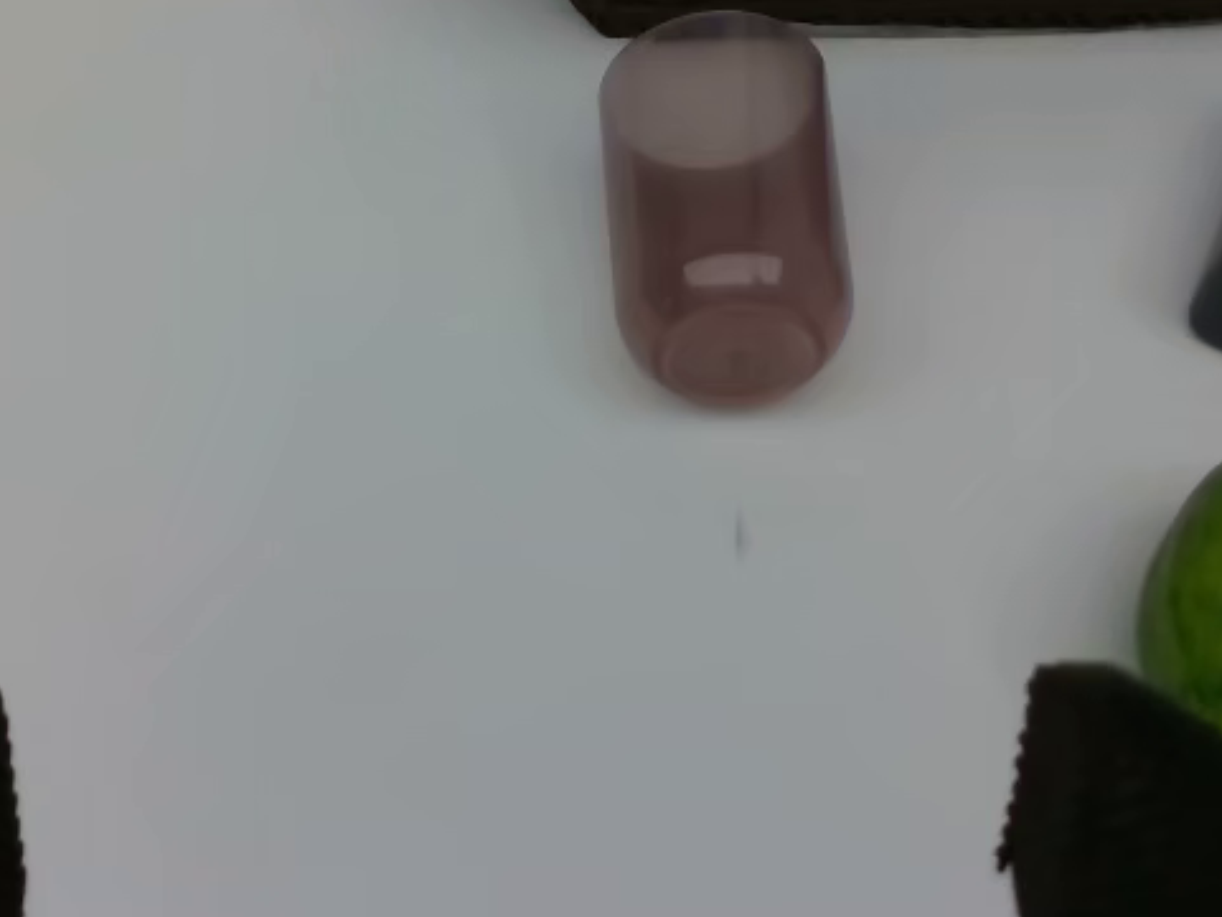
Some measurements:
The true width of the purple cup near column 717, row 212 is six centimetres.
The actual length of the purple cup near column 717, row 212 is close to eleven centimetres.
